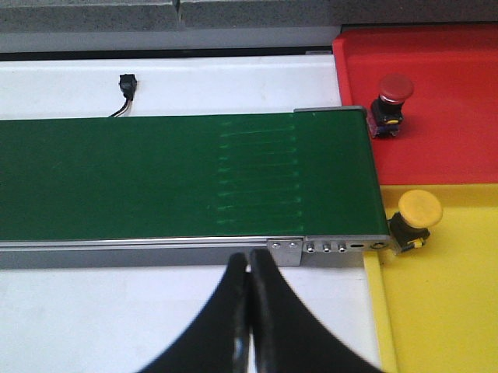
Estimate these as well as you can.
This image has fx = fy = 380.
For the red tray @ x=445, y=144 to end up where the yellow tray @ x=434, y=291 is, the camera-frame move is 6 cm left, 15 cm down and 10 cm back.
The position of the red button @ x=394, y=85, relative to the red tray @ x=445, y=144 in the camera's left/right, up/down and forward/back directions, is 8 cm left, 6 cm up and 5 cm back.
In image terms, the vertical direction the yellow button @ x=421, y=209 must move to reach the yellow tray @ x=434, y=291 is down.
